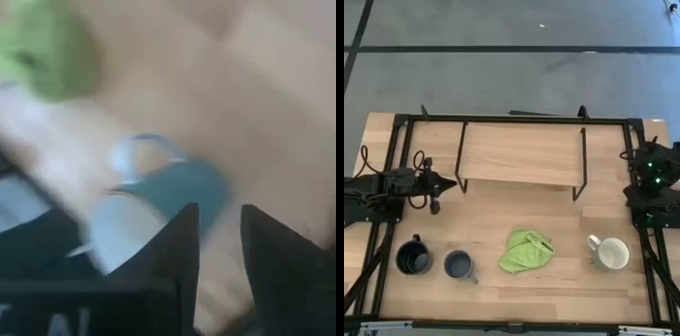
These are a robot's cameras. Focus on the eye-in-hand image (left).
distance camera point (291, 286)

The camera sees point (291, 286) at a depth of 6.4 cm.

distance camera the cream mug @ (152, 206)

The camera sees the cream mug @ (152, 206) at a depth of 22.2 cm.

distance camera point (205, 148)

The camera sees point (205, 148) at a depth of 31.2 cm.

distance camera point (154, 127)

The camera sees point (154, 127) at a depth of 33.7 cm.

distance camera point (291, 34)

The camera sees point (291, 34) at a depth of 23.4 cm.

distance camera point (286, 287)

The camera sees point (286, 287) at a depth of 6.6 cm.

